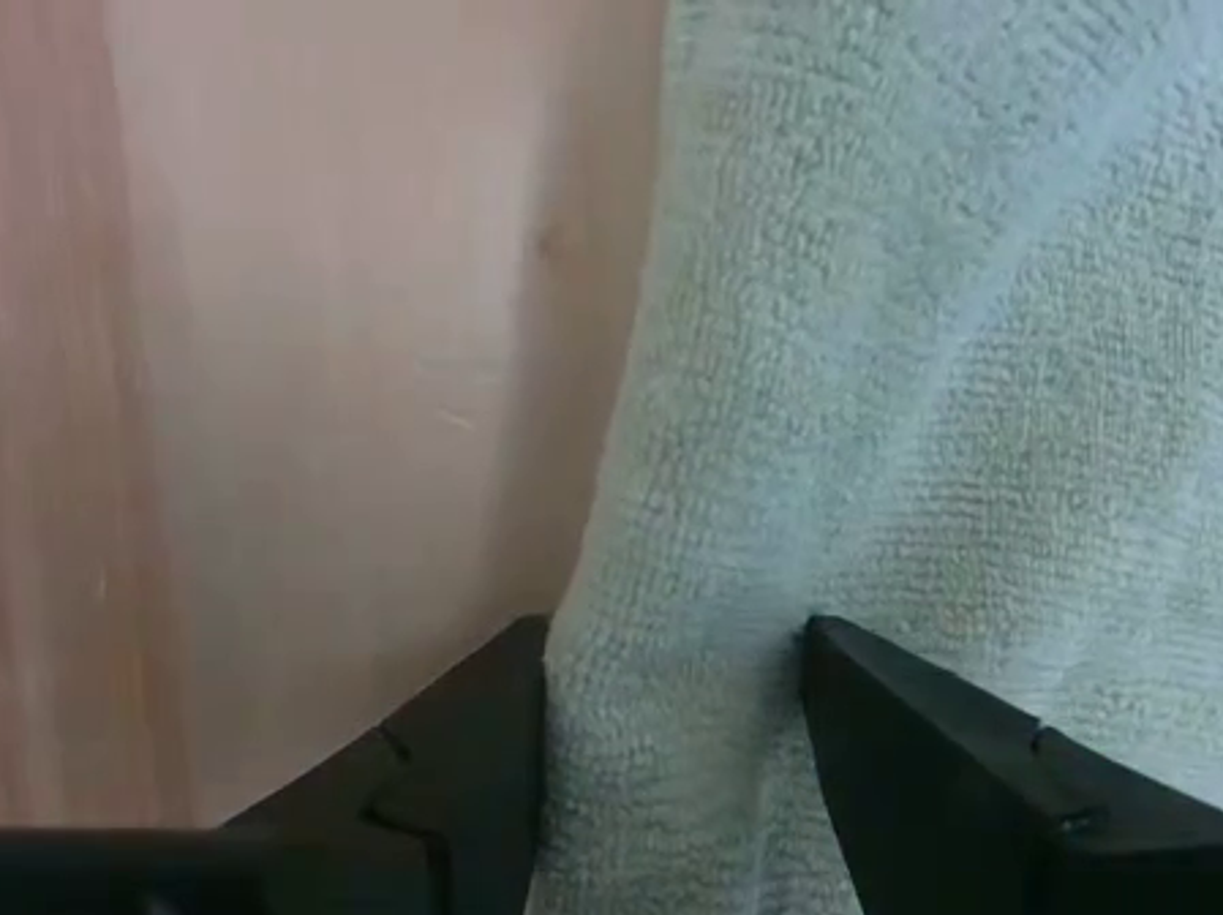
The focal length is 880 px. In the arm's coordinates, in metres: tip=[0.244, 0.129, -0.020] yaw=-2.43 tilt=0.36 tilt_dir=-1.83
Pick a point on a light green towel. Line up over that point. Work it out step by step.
Light green towel: at (1039, 418)
Where the gripper would land: (682, 645)
Error right in the image ≈ 0.043 m
Error up in the image ≈ 0.028 m
Image right, in the arm's axes = (cos(yaw), sin(yaw)) = (cos(-2.43), sin(-2.43)) = (-0.757, -0.653)
Image up, in the arm's axes = (-sin(yaw), cos(yaw)) = (0.653, -0.757)
Move = error right · image right + error up · image up = 0.043 · (-0.757, -0.653) + 0.028 · (0.653, -0.757) = (-0.014, -0.049) m
Goal = tip + move = (0.244, 0.129) + (-0.014, -0.049) = (0.230, 0.080) m
Length of the move = √((-0.014)² + (-0.049)²) = 0.051 m
Lined up before moving (within 0.02 m)? 0.051 ≥ 0.02, so no
